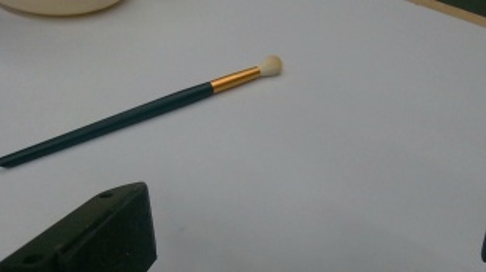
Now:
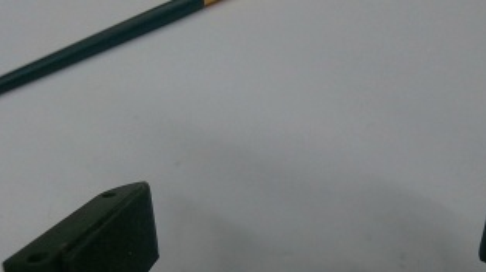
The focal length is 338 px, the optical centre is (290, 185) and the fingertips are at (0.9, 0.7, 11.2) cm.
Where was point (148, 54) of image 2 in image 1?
[160, 132]
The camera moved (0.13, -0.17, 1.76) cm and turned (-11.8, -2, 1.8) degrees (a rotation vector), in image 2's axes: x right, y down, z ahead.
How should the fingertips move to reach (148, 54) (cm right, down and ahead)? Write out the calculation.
Same point in image 1: (160, 132)
Lens distortion: small
Without the rotation = (160, 132) rotated by (11.8, 2, -1.8) degrees = (164, 63)
Disparity in x = 164 - 148 = 16 px
Pixels from centre = 164 - 290 = -126 px
Depth = (focal length × move right - pixels from centre × move ahead) / disparity = (338 × 0.13 - (-126) × 1.76) / 16 = (43.94 - (-221.76)) / 16 = 265.7 / 16 = 16.6 cm
Right of the camera = (x - centre x) × depth / focal length = (148 - 290) × 16.6 / 338 = -7.0 cm
Down from the camera = (y - centre y) × depth / focal length = (54 - 185) × 16.6 / 338 = -6.4 cm
From the fingertips = (right, down, depth) - fingertips = (-7.0, -6.4, 16.6) - (0.9, 0.7, 11.2) = (-7.9, -7.1, 5.4) cm
Is that point where the fingertips would close? no
